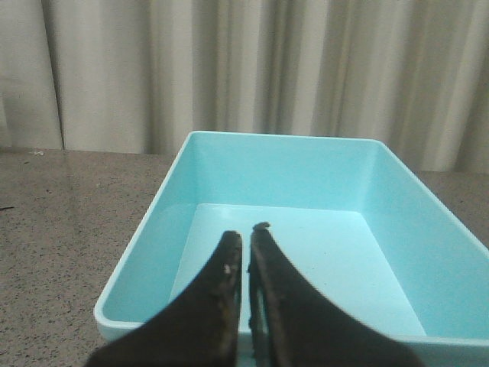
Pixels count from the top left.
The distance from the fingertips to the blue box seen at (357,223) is 15.1 in.
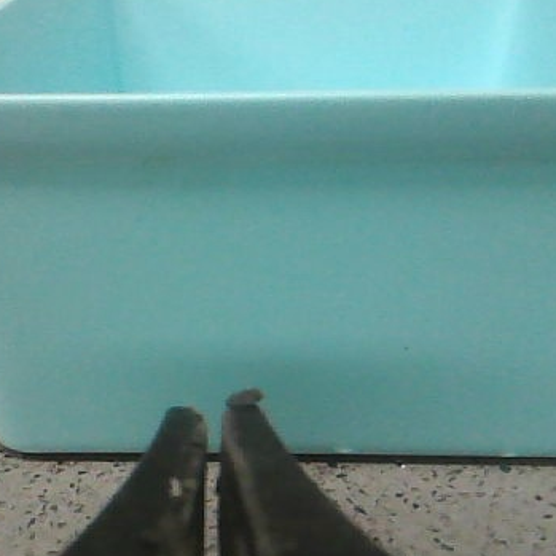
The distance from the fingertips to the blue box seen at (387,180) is 3.1 in.
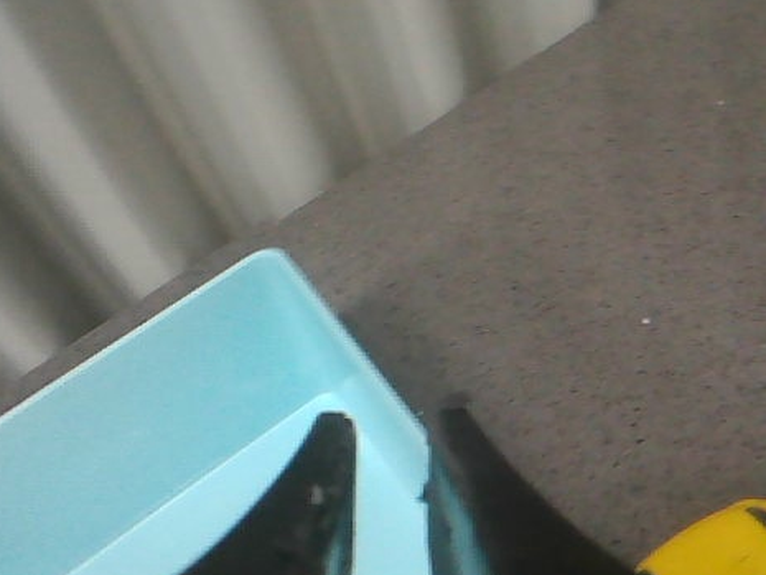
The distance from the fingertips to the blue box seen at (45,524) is 13.5 in.
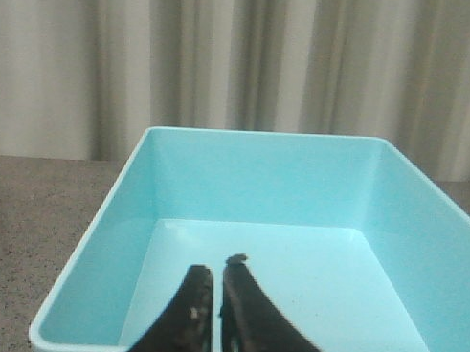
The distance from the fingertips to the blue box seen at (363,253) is 14.5 in.
